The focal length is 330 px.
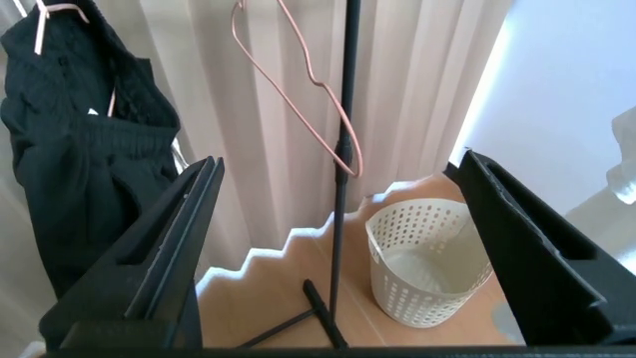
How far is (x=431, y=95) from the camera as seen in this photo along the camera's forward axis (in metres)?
1.322

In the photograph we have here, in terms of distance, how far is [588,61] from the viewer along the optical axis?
1052 millimetres

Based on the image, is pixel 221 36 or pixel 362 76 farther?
pixel 362 76

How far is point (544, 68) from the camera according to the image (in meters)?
1.169

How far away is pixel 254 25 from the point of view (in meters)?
0.808

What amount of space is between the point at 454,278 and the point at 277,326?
69.4 centimetres

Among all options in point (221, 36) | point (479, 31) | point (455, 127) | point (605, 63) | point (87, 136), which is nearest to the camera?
point (87, 136)

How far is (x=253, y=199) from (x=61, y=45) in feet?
2.732

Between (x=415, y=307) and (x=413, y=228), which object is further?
(x=413, y=228)

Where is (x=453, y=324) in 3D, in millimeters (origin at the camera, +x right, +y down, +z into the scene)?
(502, 538, 1205)

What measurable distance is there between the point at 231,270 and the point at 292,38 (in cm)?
92.3

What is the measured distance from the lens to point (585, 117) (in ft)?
3.644

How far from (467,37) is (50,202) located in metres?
1.327

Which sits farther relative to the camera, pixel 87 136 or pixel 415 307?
pixel 415 307

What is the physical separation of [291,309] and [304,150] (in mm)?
604

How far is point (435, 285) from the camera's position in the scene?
1.272 meters

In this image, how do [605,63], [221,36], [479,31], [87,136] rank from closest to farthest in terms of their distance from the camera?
1. [87,136]
2. [221,36]
3. [605,63]
4. [479,31]

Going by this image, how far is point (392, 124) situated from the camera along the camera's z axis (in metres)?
1.323

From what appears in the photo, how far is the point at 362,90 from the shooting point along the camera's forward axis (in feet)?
3.581

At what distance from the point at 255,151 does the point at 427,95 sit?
0.738 meters

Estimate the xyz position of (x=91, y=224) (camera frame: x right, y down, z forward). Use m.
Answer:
(-0.239, 0.048, 0.339)

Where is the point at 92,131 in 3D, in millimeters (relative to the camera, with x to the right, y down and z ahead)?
(-249, -52, 355)

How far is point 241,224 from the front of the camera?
1252mm
